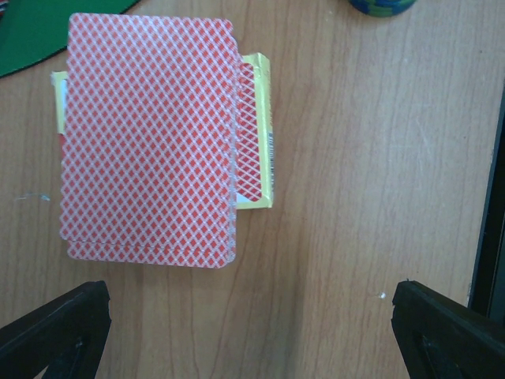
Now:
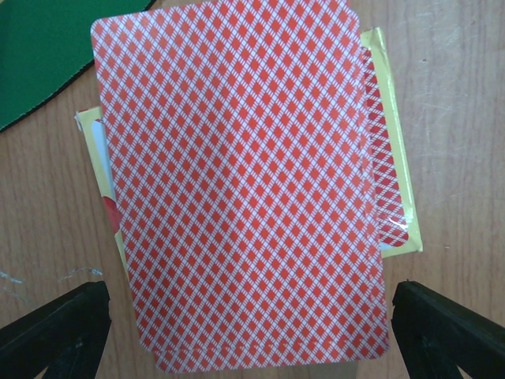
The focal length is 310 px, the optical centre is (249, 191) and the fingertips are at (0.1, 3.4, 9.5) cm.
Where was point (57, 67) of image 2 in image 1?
[49, 41]
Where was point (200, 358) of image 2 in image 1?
[100, 250]
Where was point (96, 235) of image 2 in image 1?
[51, 169]
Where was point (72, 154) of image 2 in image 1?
[46, 106]
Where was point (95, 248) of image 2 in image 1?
[48, 179]
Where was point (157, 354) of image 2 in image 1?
[70, 242]
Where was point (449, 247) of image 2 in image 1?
[306, 220]
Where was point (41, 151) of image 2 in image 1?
[23, 99]
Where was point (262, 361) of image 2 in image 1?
[141, 258]
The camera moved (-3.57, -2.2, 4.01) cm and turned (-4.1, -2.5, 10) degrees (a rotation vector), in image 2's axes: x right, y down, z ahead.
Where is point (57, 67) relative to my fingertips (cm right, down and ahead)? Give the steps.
In image 1: (49, 41)
Lens distortion: small, but the point shifts too little to triangulate reliably
Estimated depth ≈ 10.9 cm
Right of the camera = (x - centre x) × depth / focal length = (57 - 249) × 10.9 / 310 = -6.8 cm
Down from the camera = (y - centre y) × depth / focal length = (67 - 191) × 10.9 / 310 = -4.4 cm
Offset = (right, down, depth) - fingertips = (-6.8, -4.4, 10.9) - (0.1, 3.4, 9.5) = (-6.9, -7.8, 1.4) cm
If I closed now, would that point be between the fingertips? no
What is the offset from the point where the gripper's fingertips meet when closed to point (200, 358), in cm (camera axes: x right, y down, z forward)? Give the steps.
In image 1: (100, 250)
Lens distortion: small
Without the rotation = (100, 250) rotated by (4.1, 2.5, -10) degrees = (128, 249)
Shift in y = 249 - 358 = -109 px
Pixels from centre = 249 - 191 = 58 px
Depth = (focal length × move down - pixels from centre × move ahead) / shift = (310 × (-2.2) - 58 × 4.01) / (-109) = (-682 - 232.58) / (-109) = -914.58 / (-109) = 8.4 cm
Right of the camera = (x - centre x) × depth / focal length = (200 - 249) × 8.4 / 310 = -1.3 cm
Down from the camera = (y - centre y) × depth / focal length = (358 - 191) × 8.4 / 310 = 4.5 cm
Offset = (right, down, depth) - fingertips = (-1.3, 4.5, 8.4) - (0.1, 3.4, 9.5) = (-1.4, 1.1, -1.1) cm
If I closed now, would that point be between the fingertips? yes
